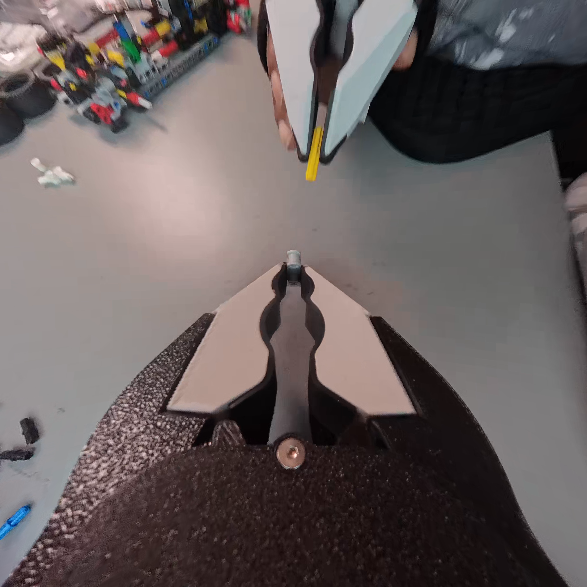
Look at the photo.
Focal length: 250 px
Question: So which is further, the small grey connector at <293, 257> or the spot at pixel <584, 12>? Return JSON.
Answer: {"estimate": "spot at pixel <584, 12>"}

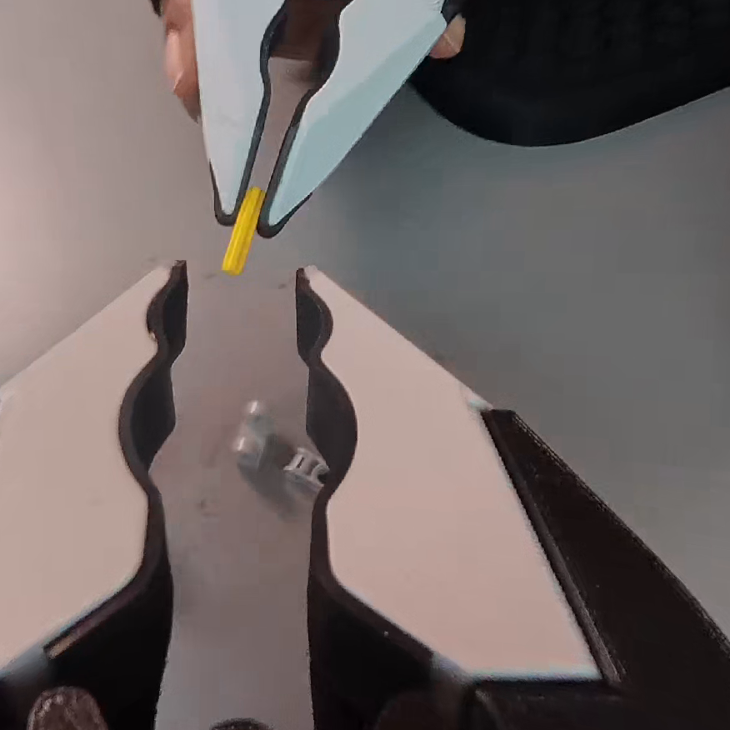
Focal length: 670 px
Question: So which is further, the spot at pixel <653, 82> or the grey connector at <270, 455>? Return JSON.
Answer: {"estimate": "spot at pixel <653, 82>"}

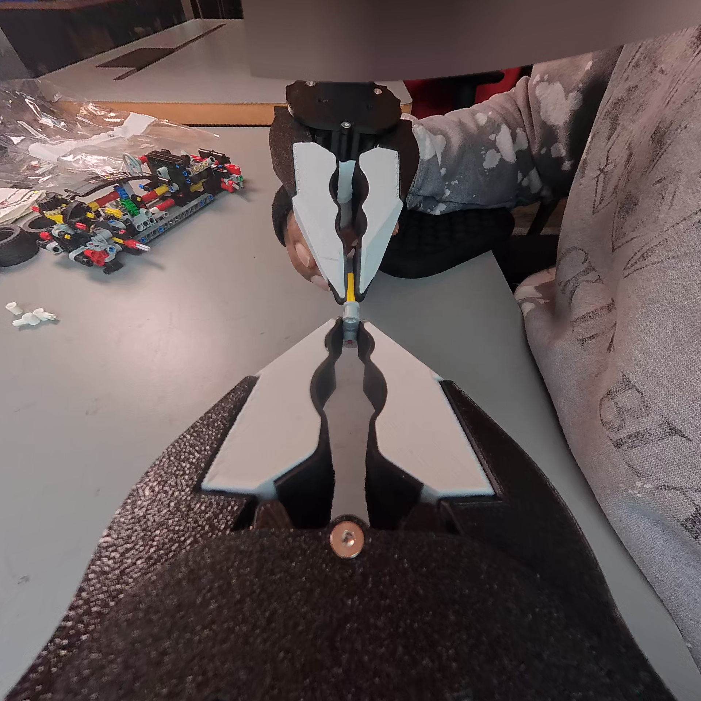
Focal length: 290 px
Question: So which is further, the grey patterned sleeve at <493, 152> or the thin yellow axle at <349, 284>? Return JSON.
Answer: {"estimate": "grey patterned sleeve"}

